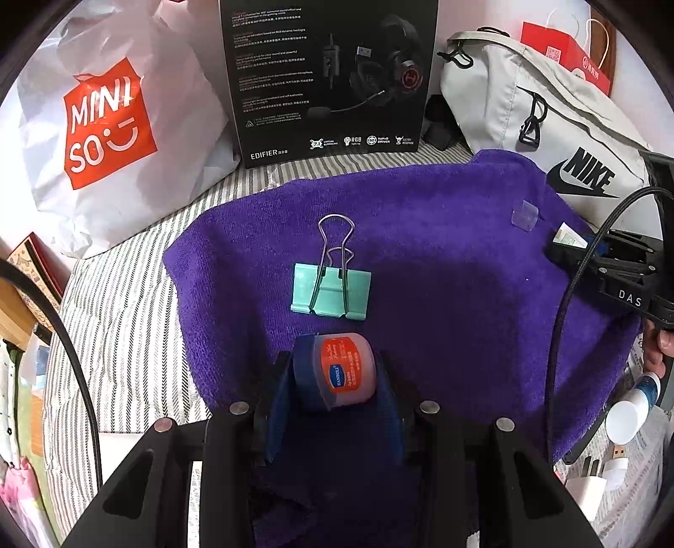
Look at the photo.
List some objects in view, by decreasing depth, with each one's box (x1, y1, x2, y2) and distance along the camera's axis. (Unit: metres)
1. purple towel: [164, 150, 638, 548], 0.149 m
2. mint green binder clip: [291, 214, 371, 321], 0.137 m

